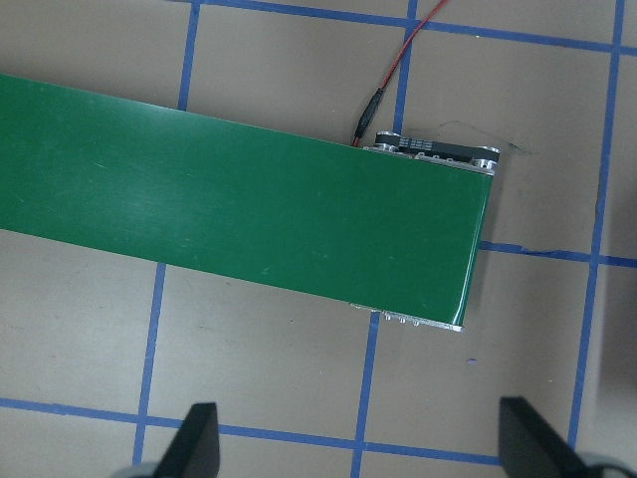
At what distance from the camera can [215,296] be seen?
0.52m

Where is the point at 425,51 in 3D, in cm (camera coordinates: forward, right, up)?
(52.1, 11.5, 20.9)

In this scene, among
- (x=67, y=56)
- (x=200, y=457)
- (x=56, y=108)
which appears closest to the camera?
(x=200, y=457)

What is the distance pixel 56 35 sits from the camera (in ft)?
1.70

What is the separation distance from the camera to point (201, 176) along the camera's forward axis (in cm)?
45.1

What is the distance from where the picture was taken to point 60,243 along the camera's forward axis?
51.7cm

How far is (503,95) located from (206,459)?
0.51m

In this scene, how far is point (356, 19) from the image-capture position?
521mm

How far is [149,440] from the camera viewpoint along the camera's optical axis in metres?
0.52

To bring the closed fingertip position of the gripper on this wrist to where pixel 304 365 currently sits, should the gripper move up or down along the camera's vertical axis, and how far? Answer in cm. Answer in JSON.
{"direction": "down", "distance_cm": 8.7}

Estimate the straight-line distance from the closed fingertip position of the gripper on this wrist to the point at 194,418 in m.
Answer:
0.06

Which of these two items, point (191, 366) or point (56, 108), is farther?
point (191, 366)

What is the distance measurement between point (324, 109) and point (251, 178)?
0.13 meters

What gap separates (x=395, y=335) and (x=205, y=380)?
221 millimetres

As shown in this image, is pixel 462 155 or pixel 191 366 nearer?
pixel 462 155

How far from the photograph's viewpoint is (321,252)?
0.45 meters

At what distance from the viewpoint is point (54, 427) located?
518mm

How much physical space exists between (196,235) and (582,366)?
452 mm

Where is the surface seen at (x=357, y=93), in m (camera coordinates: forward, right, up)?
(0.521, 0.038, 0.162)

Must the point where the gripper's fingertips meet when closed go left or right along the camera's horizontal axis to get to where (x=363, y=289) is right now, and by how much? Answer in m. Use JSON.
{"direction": "right", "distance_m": 0.028}

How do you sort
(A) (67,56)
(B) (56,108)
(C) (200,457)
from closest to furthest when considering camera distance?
1. (C) (200,457)
2. (B) (56,108)
3. (A) (67,56)

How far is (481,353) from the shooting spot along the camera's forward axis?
522 millimetres

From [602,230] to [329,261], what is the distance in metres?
0.32

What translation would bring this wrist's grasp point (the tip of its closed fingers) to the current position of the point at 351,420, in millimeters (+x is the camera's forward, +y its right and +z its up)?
(361, 20, -149)

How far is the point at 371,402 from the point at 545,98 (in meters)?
0.40

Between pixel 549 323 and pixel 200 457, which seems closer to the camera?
pixel 200 457

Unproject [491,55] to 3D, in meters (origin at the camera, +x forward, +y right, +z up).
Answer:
(0.522, 0.189, 0.205)
